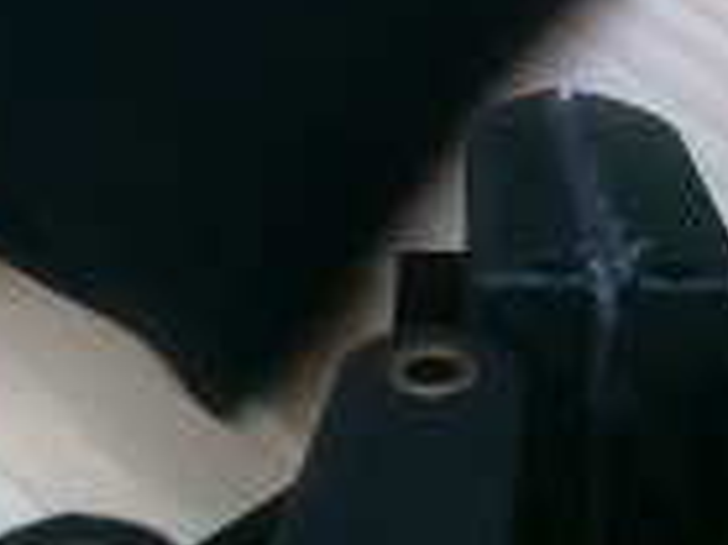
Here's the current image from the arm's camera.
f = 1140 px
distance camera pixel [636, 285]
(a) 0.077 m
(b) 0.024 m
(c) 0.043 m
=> (a)
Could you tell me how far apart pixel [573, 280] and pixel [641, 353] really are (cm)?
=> 0.7 cm
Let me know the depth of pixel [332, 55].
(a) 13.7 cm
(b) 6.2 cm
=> (a)
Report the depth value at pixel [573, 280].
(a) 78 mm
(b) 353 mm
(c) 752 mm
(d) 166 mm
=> (a)
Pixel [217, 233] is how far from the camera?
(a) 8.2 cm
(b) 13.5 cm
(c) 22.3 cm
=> (b)
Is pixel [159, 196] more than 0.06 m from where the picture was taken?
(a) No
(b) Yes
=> (b)
